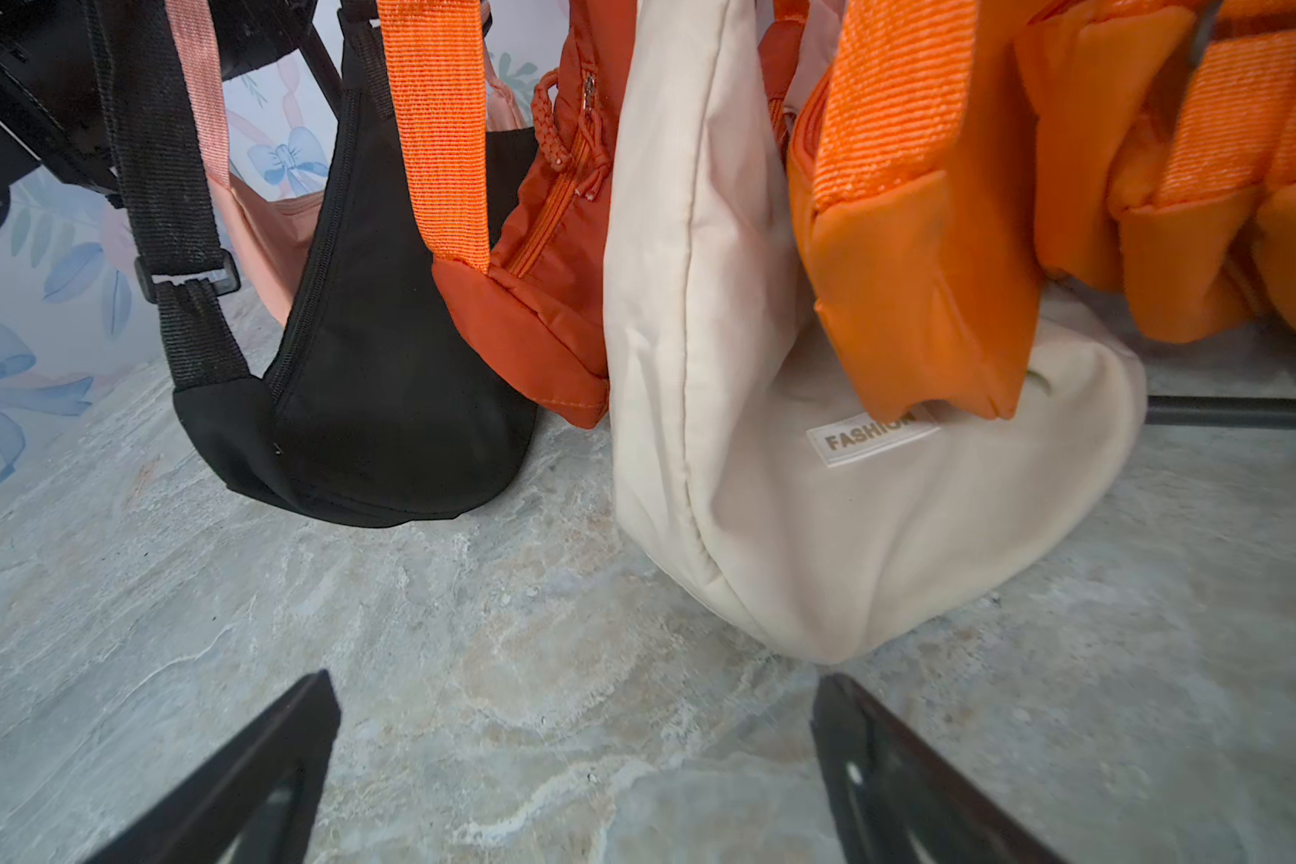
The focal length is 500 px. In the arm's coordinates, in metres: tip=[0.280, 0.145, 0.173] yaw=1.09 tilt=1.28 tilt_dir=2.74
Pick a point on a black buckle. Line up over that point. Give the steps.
Black buckle: pixel (225, 285)
Spot straight below the gripper: (680, 849)
Offset right in the image ≈ -0.131 m
Offset up in the image ≈ 0.132 m
Image right, in the arm's axes = (cos(yaw), sin(yaw)) = (cos(1.09), sin(1.09)) = (0.462, 0.887)
Image up, in the arm's axes = (-sin(yaw), cos(yaw)) = (-0.887, 0.462)
Move = offset right · image right + offset up · image up = -0.131 · (0.462, 0.887) + 0.132 · (-0.887, 0.462) = (-0.178, -0.055) m
New position = tip + move = (0.280, 0.145) + (-0.178, -0.055) = (0.102, 0.090) m
Length of the move = √((-0.178)² + (-0.055)²) = 0.186 m
Lined up to begin with (within 0.02 m)? 0.186 ≥ 0.02, so no
